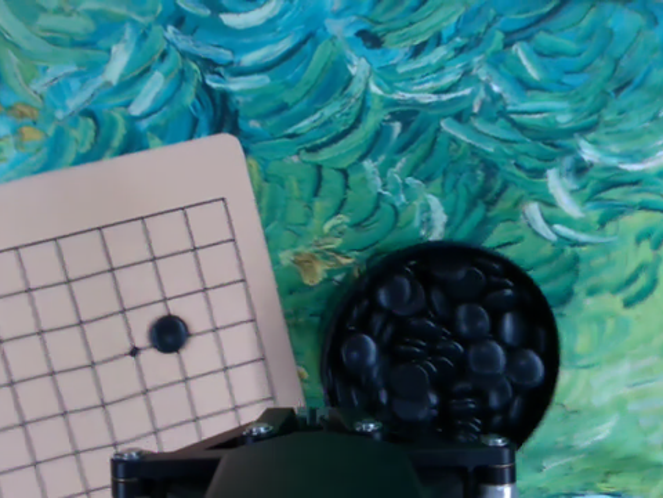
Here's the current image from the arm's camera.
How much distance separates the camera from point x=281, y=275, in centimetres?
About 36 centimetres
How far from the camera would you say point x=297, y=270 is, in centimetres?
About 36 centimetres
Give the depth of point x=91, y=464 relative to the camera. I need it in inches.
About 14 inches
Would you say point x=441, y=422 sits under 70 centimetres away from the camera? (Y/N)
Y
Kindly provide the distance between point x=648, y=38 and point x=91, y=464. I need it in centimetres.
About 41 centimetres
